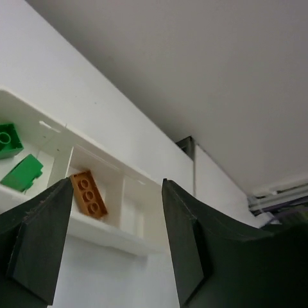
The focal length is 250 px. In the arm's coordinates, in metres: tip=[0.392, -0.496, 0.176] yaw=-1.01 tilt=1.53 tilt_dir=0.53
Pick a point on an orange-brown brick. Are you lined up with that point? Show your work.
Orange-brown brick: pixel (88, 192)
Spot straight below the gripper: (10, 247)
Error right in the image: about 0.074 m
Error up in the image: about 0.081 m
Image right, in the arm's axes = (cos(yaw), sin(yaw)) = (cos(-1.01), sin(-1.01)) = (0.532, -0.847)
Image up, in the arm's axes = (-sin(yaw), cos(yaw)) = (0.847, 0.532)
Move = error right * image right + error up * image up = 0.074 * (0.532, -0.847) + 0.081 * (0.847, 0.532) = (0.108, -0.020) m
New position = tip + move = (0.392, -0.496) + (0.108, -0.020) = (0.500, -0.516) m
Distance to move = sqrt(0.108^2 + (-0.020)^2) = 0.110 m
Lined up (within 0.02 m)? 0.110 >= 0.02, so no
